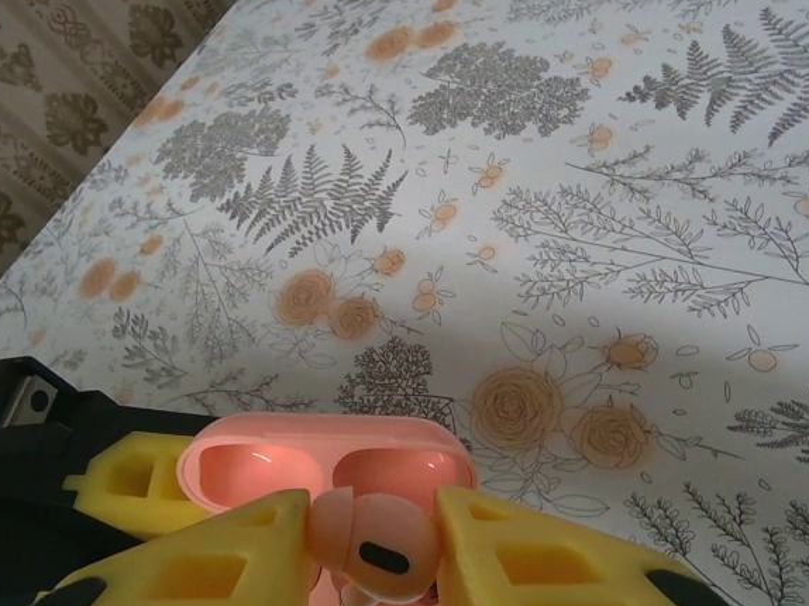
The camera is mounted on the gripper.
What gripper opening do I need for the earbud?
about 0.019 m
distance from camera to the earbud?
about 0.082 m
